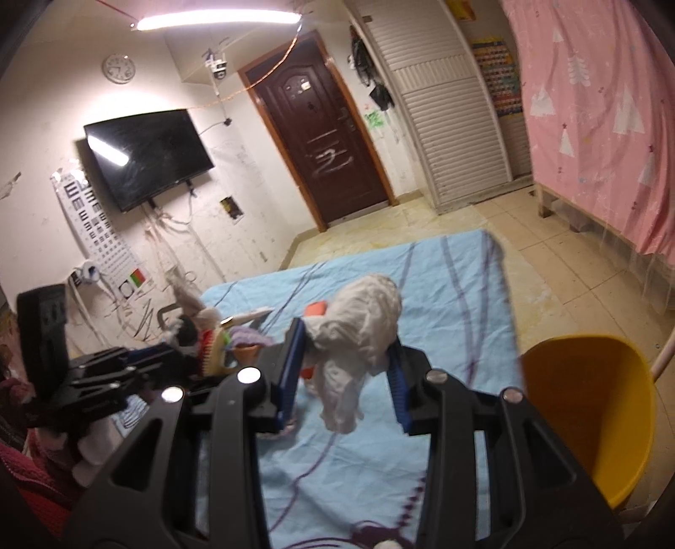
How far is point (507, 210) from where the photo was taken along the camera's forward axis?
1.624 m

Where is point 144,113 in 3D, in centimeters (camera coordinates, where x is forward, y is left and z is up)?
(102.7, 120.2, 92.9)

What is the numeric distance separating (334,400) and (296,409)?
0.417 feet

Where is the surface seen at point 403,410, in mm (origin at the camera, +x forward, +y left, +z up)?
(72, -20, -46)

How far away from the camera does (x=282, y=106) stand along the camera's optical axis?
2.211 metres

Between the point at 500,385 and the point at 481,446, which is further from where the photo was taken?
the point at 500,385

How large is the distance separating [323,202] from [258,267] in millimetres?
1089

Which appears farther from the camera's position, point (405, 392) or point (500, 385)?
point (500, 385)

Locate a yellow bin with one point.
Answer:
(591, 418)

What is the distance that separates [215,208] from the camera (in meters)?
1.683

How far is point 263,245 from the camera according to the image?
2187 millimetres

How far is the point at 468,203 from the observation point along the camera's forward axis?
6.331 ft

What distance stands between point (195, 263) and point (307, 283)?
1278 millimetres

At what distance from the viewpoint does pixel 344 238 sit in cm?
245.0

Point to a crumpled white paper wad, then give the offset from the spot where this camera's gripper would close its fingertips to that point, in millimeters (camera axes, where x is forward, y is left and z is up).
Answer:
(363, 325), offset (-32, -7, 14)

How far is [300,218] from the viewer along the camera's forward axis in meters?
2.797

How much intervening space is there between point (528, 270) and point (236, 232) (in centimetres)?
195.7

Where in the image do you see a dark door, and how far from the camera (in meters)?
(325, 139), 2.388 meters

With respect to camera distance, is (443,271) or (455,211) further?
(455,211)

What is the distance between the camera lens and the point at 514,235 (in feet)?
4.529
